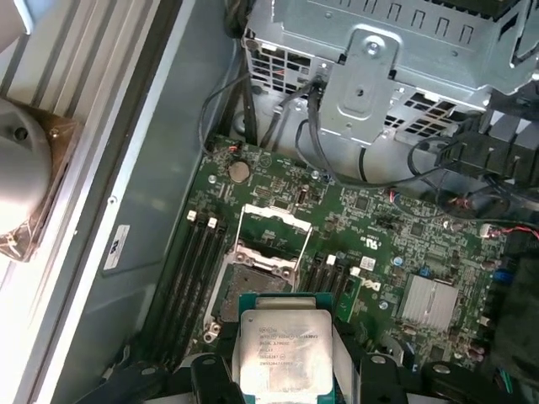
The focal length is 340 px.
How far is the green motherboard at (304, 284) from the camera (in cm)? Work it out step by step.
Real size ≈ 30.2 cm
Opposite edges: (172, 241), (473, 339)
Size in pixels = √((473 - 172)² + (339 - 241)²) = 317 px
Depth = focal length × real size / size in pixels = 340 × 30.2 / 317 = 32.4 cm
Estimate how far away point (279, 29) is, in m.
0.255
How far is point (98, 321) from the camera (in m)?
0.234
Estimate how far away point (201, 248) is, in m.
0.324
